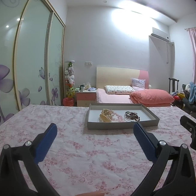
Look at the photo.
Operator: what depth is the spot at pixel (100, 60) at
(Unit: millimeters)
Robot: 2190 millimeters
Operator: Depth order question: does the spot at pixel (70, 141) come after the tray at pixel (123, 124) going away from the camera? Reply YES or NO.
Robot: NO
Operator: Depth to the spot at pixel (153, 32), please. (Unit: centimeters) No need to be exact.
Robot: 184 centimeters
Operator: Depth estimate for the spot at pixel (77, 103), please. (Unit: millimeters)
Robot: 2122 millimeters
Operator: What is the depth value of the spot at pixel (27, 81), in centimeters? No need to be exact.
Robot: 90 centimeters
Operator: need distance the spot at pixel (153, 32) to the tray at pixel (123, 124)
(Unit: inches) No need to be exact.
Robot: 116 inches
